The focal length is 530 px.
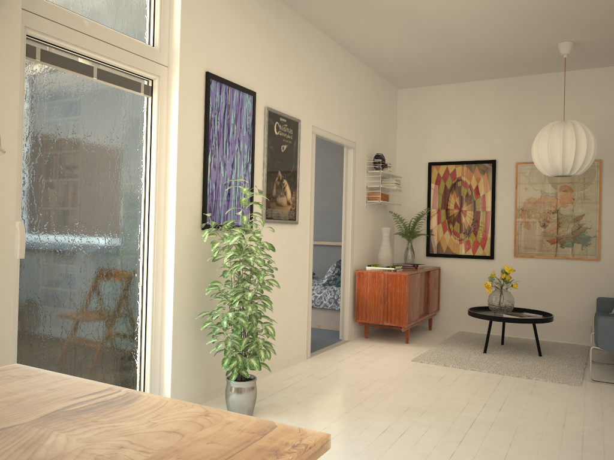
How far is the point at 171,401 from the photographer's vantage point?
1.09 metres

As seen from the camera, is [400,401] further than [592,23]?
No

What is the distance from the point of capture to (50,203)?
2.54 m

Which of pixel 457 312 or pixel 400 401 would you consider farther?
pixel 457 312

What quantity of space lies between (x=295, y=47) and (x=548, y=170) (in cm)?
252

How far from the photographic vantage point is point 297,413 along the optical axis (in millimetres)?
3238

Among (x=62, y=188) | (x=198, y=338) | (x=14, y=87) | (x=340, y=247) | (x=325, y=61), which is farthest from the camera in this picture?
(x=340, y=247)

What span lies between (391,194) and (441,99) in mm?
1275

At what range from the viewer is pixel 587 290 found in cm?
559

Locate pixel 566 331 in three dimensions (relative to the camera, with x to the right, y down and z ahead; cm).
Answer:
(277, 113, 567)

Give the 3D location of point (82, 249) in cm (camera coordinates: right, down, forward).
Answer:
(-114, 12, 271)

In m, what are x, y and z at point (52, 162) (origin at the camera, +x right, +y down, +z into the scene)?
(-1.22, -0.30, 2.55)

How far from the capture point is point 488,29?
460 cm

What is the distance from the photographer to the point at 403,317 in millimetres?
5193

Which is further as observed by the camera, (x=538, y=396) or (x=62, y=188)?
(x=538, y=396)

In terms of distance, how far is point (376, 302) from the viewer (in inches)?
210

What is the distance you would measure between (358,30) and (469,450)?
3512 millimetres

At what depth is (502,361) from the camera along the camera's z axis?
461 centimetres

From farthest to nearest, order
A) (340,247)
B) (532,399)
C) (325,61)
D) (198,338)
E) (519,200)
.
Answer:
(340,247) → (519,200) → (325,61) → (532,399) → (198,338)

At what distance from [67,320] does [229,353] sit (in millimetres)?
897

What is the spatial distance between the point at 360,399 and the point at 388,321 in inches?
70.9

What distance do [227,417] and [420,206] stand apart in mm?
5688

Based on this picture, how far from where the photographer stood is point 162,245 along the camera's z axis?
10.4 ft
